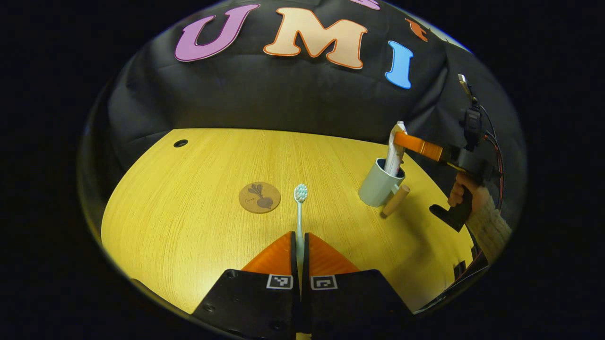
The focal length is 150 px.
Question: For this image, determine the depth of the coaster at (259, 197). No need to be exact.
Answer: 11 inches

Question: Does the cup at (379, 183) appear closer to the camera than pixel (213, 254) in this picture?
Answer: no

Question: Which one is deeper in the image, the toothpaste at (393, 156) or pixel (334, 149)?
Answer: pixel (334, 149)

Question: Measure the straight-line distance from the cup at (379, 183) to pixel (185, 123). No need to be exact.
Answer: 27 inches

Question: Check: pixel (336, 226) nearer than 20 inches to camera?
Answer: yes

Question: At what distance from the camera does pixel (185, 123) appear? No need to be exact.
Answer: 17 inches

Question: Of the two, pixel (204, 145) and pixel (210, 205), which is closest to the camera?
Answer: pixel (210, 205)

